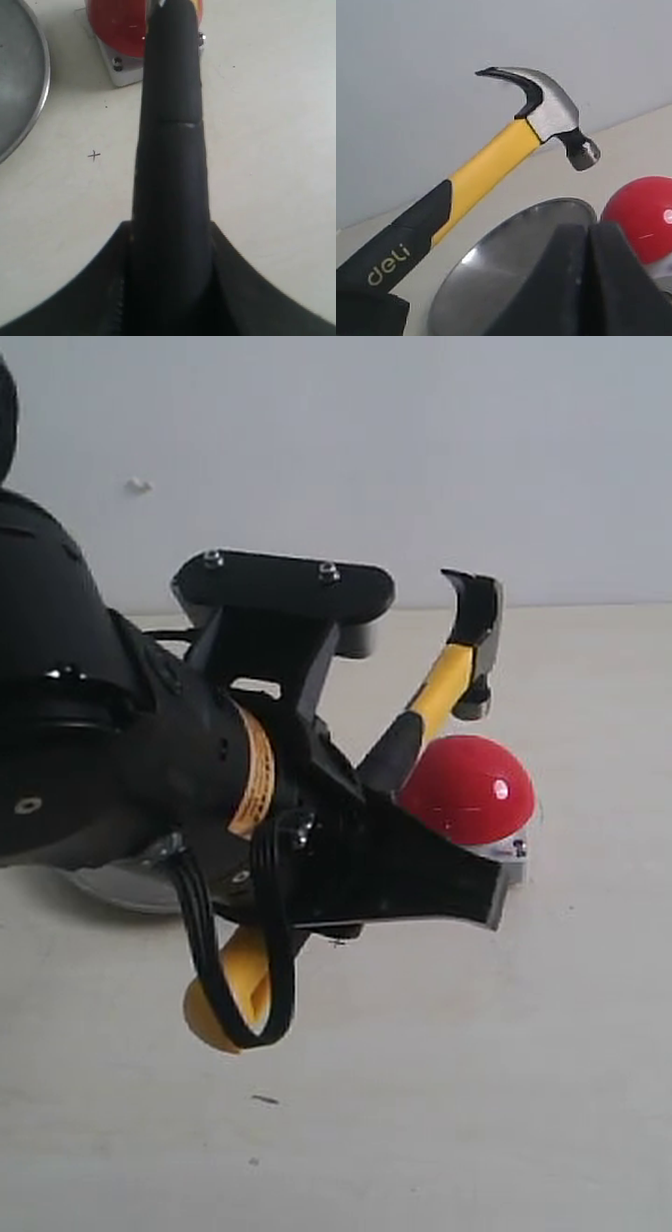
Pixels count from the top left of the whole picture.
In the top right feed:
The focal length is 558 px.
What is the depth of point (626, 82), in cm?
71.4
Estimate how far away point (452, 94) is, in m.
0.788
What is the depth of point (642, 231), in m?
0.422
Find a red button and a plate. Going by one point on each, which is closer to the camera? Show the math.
Red button: at (656, 213), depth ~ 42.2 cm
Plate: at (492, 273), depth ~ 60.8 cm
Compare the depths: 42.2 < 60.8
Closer: red button
